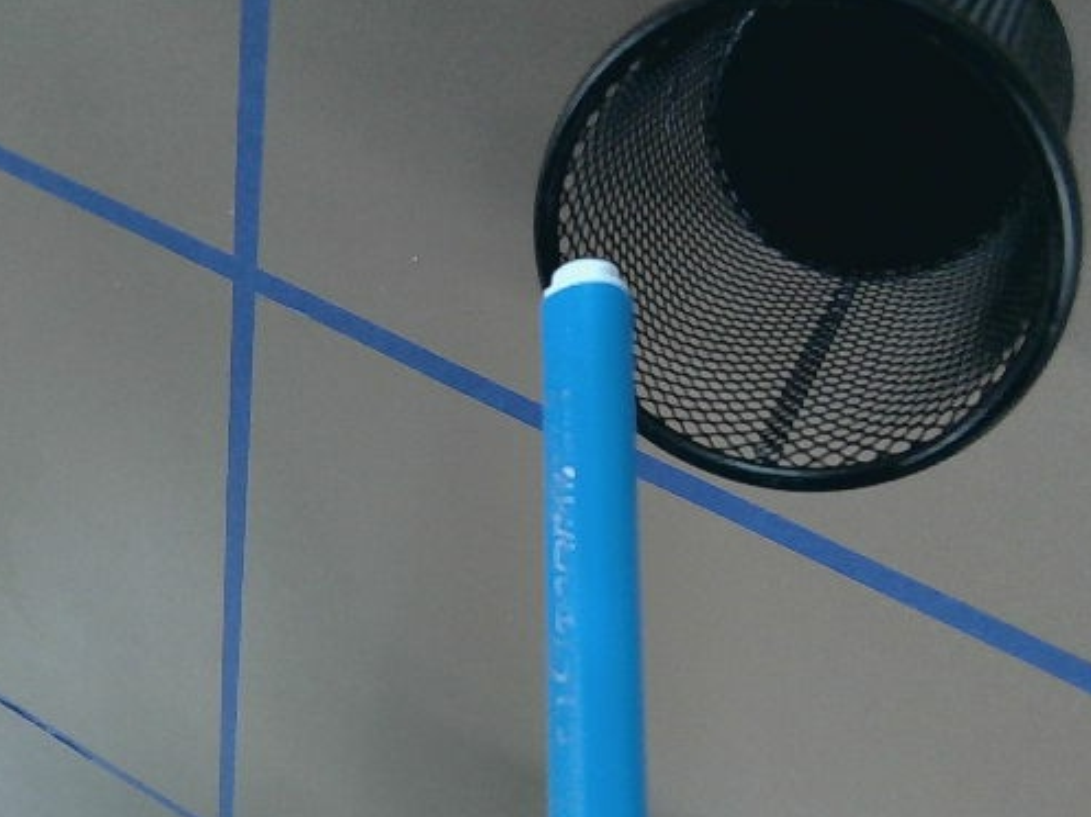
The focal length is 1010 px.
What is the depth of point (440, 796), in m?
0.49
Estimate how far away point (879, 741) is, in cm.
34.4
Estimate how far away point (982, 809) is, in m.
0.34
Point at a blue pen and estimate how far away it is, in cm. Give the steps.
Position in the image: (591, 618)
Endpoints: (548, 637), (640, 633)
Span in pixels = sqrt((640 - 548)**2 + (637 - 633)**2) = 92 px
Physical span ~ 1.4 cm
Distance from the camera = focal length * physical span / span in pixels = 1010 * 1.4 / 92 = 15.4 cm
